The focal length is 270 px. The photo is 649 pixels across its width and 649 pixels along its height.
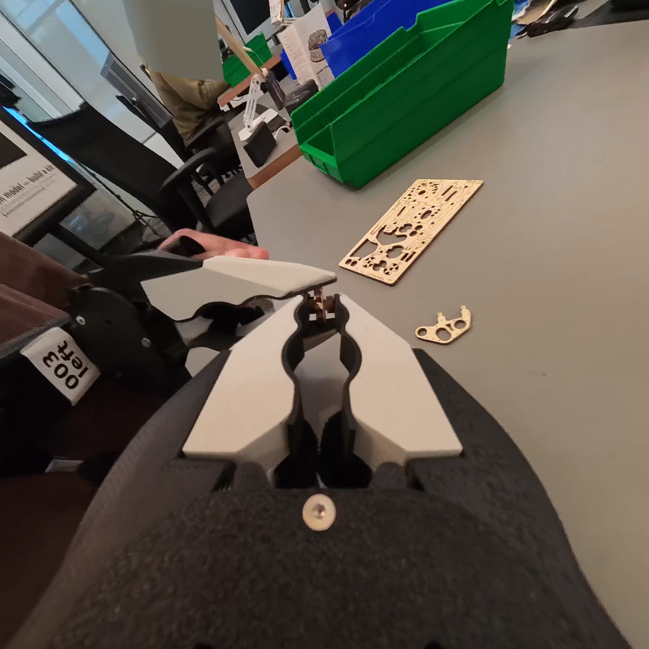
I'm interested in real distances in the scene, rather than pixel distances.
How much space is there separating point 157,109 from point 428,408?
6.581 ft

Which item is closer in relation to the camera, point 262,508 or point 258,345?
point 262,508

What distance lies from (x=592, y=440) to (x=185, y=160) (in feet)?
6.93

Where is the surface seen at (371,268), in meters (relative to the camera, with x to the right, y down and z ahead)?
(0.054, -0.064, 0.312)

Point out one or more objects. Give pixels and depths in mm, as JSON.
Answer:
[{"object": "chair", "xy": [140, 165], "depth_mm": 1125}, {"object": "blue bin", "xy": [368, 38], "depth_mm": 605}, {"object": "green bin", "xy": [404, 116], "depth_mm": 384}, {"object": "small wooden assembly", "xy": [319, 309], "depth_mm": 135}, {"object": "grey table", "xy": [544, 351], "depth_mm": 188}]

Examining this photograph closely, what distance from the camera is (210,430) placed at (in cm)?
6.8

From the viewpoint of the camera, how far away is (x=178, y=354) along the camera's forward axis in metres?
0.17

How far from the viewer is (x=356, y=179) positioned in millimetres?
421

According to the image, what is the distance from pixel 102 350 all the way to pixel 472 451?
0.656 ft

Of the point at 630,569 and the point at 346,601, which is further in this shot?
the point at 630,569

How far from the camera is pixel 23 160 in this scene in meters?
0.46

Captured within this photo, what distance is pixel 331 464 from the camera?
207 mm

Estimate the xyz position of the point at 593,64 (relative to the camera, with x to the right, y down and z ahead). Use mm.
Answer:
(333, -322, 337)

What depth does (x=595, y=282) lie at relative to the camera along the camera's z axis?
19.7cm

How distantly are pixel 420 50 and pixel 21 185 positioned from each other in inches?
28.82

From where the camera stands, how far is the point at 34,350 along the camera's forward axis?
13.9cm

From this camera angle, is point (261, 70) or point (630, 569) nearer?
point (630, 569)

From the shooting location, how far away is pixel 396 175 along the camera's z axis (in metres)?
0.41
